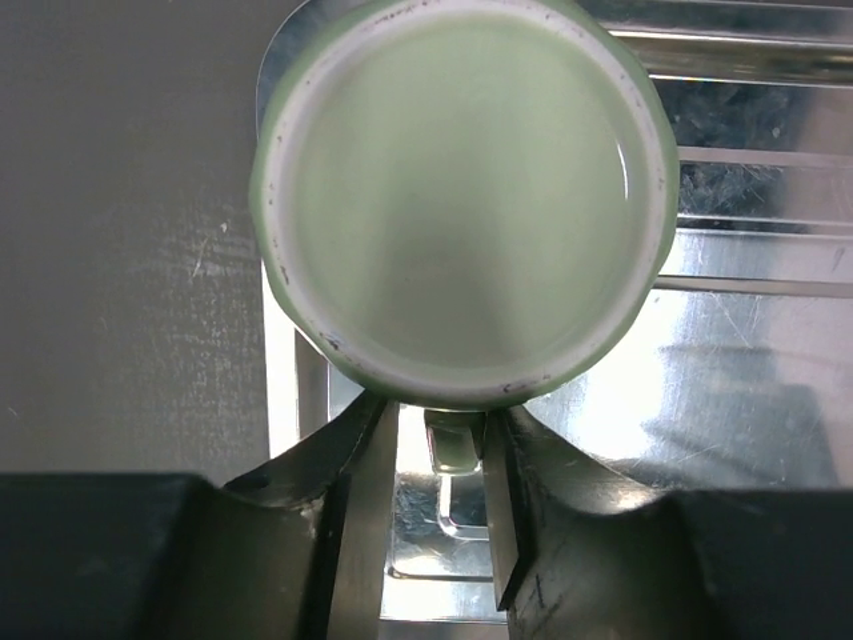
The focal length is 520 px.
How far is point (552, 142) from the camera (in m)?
0.086
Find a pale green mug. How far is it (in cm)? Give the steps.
Position in the image: (463, 199)
Edge pixels: (251, 204), (675, 204)
Size in pixels = 675 - 251 = 424 px
True size ≈ 7.4 cm
Depth = focal length · true size / size in pixels = 520 · 7.4 / 424 = 9.1 cm
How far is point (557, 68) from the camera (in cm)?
8.3
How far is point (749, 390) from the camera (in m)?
0.197
